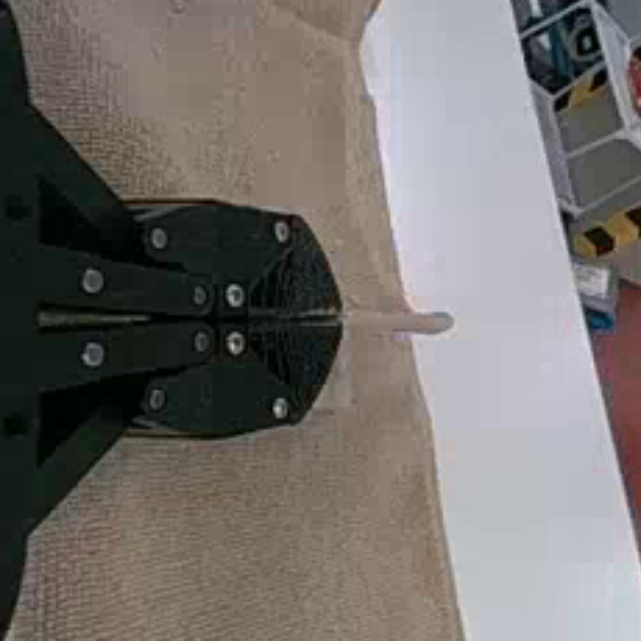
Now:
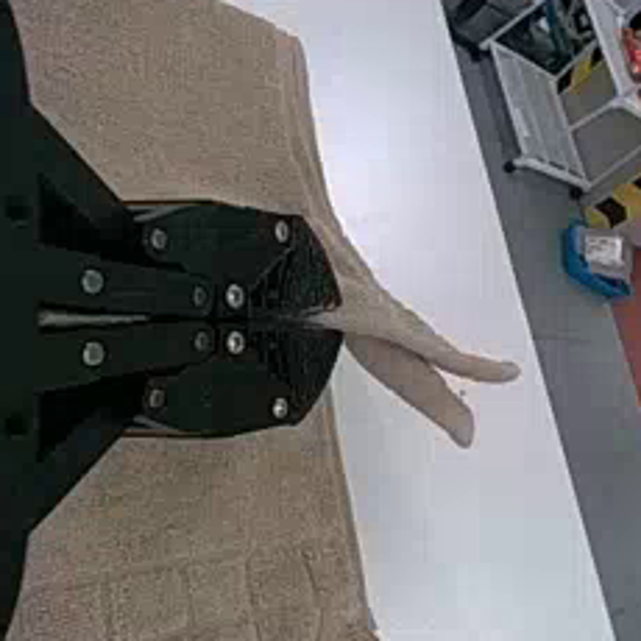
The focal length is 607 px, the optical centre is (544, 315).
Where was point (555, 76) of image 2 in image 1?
[553, 96]
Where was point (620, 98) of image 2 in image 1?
[625, 131]
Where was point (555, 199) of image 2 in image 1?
hidden
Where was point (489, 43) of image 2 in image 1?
hidden
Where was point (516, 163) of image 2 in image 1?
hidden
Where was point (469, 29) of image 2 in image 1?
hidden
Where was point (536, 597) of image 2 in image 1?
out of view
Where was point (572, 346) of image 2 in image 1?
hidden
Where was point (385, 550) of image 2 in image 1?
out of view
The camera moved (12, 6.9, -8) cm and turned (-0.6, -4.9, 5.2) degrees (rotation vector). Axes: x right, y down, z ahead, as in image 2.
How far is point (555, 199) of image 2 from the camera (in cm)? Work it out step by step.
Same point in image 1: hidden, so can't triangulate
Depth by eye: about 242.5 cm
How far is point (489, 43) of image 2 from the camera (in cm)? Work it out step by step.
Same point in image 1: hidden, so can't triangulate
Depth by eye: about 230.6 cm
